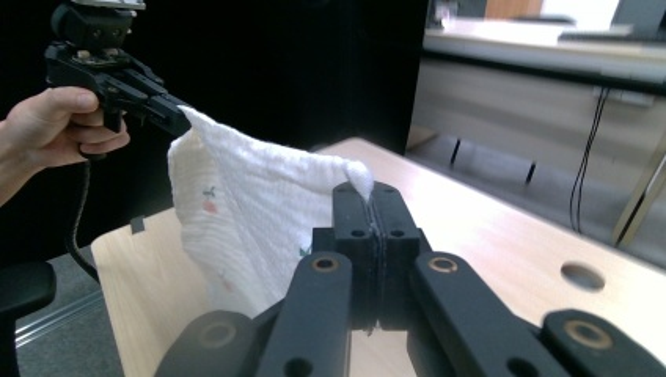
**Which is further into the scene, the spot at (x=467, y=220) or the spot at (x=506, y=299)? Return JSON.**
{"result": "spot at (x=467, y=220)"}

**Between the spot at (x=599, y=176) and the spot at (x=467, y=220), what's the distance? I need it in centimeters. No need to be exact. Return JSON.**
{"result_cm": 117}

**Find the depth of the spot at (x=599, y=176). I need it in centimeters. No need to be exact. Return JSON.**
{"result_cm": 137}

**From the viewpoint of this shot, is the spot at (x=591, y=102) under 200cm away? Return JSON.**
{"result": true}

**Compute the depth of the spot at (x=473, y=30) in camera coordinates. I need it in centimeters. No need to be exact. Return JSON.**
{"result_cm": 145}

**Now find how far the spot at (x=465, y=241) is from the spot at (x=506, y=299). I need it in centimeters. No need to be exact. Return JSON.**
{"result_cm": 11}

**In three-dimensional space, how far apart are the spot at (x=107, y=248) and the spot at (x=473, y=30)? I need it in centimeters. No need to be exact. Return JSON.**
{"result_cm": 153}

